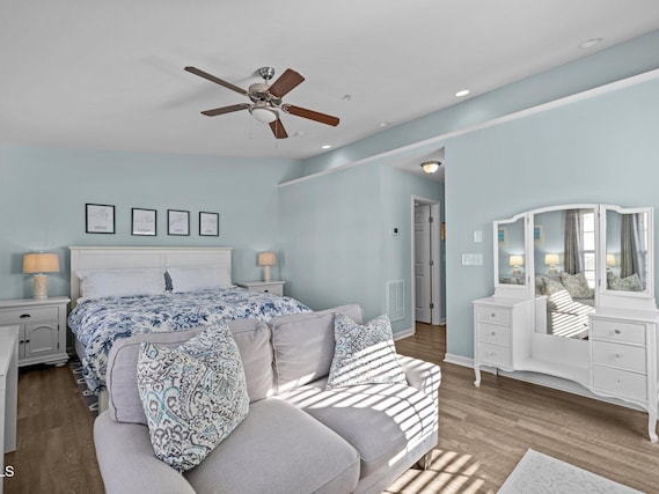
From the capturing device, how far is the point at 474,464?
205 cm

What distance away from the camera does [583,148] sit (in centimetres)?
294

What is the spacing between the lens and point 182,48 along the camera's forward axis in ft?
8.41

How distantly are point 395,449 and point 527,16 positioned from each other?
293 cm

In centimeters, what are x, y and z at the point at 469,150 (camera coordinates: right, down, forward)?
(152, -104, 378)

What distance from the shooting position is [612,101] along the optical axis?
2786 mm

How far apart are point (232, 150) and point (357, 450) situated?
15.8ft

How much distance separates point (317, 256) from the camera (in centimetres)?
570

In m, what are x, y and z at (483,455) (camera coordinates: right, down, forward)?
(0.94, 1.27, 2.14)

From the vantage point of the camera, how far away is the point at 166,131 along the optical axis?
14.0ft

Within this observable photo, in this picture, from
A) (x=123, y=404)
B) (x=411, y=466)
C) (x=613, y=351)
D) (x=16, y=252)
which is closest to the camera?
(x=123, y=404)

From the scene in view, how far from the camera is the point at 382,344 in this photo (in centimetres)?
220

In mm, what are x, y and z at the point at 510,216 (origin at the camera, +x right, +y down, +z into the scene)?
(1789, -297, 3445)

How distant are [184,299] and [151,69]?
7.82 feet

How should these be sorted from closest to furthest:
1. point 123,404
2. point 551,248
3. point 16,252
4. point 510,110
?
point 123,404
point 551,248
point 510,110
point 16,252

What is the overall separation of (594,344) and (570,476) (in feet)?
3.37

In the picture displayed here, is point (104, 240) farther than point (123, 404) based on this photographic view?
Yes

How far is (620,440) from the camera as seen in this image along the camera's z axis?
2.24 meters

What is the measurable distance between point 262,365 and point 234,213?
4413mm

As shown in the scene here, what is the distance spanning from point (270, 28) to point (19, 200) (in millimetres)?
3973

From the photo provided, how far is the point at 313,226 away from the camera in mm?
5761

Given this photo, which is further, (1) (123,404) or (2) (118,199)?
(2) (118,199)

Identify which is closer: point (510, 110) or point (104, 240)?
point (510, 110)
